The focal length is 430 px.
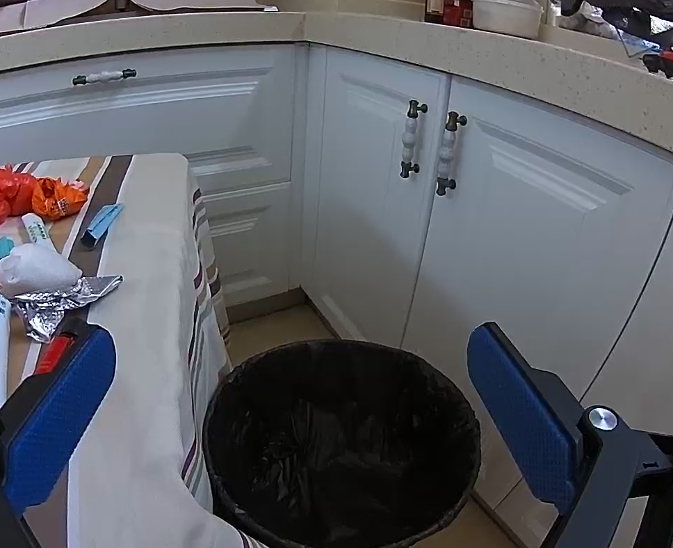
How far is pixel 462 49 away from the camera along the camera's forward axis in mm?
455

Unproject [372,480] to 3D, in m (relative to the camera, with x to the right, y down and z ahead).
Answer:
(0.047, 0.246, 0.468)

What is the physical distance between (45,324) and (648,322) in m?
0.53

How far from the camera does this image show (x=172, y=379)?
22.1cm

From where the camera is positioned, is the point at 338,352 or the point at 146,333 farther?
the point at 338,352

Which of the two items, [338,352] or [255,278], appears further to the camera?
[255,278]

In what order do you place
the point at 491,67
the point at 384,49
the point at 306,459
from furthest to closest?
the point at 384,49 > the point at 306,459 > the point at 491,67

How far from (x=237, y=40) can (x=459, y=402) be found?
70.3 centimetres

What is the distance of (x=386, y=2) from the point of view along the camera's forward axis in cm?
87.4

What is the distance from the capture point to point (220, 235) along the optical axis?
3.087 ft

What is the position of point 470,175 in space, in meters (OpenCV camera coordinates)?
(0.182, -0.127, 0.547)

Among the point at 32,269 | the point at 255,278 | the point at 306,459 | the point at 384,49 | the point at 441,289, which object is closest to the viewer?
the point at 32,269

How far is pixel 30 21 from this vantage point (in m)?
0.53

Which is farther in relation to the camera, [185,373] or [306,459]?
[306,459]

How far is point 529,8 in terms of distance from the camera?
0.76 m

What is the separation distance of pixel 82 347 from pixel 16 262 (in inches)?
7.90

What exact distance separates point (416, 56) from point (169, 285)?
17.89 inches

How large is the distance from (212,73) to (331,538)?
77.2 centimetres

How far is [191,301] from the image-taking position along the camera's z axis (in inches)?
12.23

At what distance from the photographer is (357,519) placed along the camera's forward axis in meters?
0.42

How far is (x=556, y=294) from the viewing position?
0.47m

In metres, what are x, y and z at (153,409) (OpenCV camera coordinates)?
(-0.093, 0.073, 0.202)

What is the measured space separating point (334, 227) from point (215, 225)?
0.863 feet
